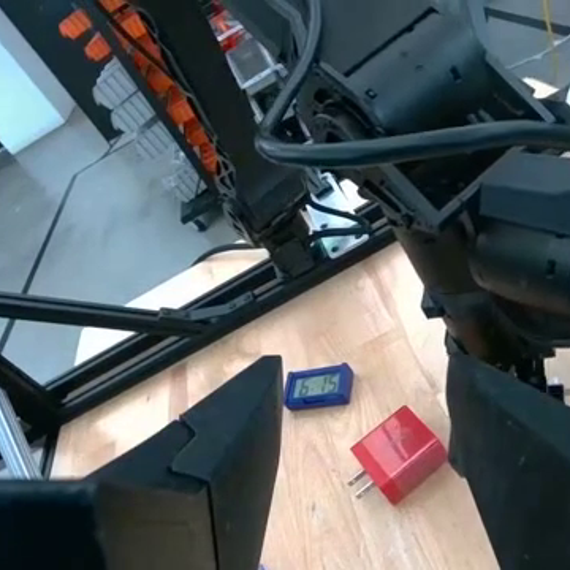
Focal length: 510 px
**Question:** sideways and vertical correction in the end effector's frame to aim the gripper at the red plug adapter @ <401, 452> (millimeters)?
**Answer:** Right: 52 mm / down: 186 mm

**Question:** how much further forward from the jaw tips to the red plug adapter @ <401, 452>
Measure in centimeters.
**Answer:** 20.8 cm

